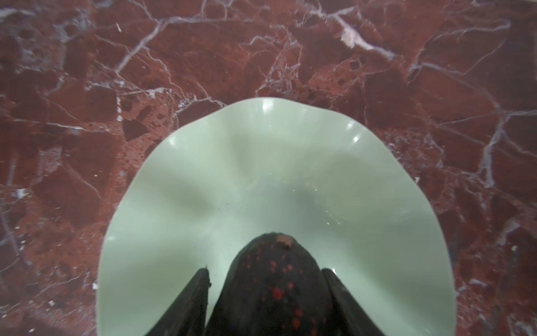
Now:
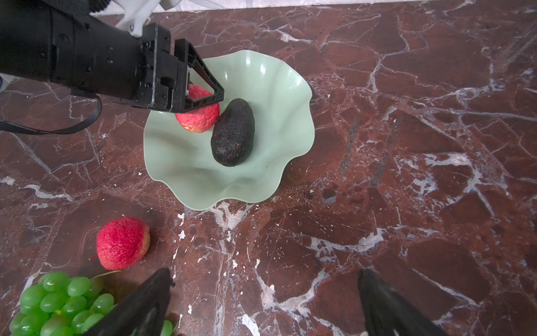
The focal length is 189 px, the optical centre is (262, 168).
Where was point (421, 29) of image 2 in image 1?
out of view
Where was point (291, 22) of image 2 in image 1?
[361, 4]
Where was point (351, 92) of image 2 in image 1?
[453, 179]
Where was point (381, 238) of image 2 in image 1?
out of view
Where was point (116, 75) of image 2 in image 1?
out of view
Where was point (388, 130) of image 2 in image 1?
[503, 265]
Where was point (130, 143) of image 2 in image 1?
[72, 218]
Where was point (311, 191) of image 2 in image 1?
out of view
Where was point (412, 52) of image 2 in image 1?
out of view
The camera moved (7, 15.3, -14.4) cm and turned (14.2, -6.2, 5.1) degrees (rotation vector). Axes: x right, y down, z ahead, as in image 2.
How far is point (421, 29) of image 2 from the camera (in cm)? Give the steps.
Same point in image 1: out of view, so can't triangulate
Estimated depth ≈ 34.0 cm
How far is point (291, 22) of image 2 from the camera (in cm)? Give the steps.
Same point in image 1: (361, 4)
Lens distortion: small, but non-square pixels can throw off triangulation
Estimated depth ≈ 40.2 cm
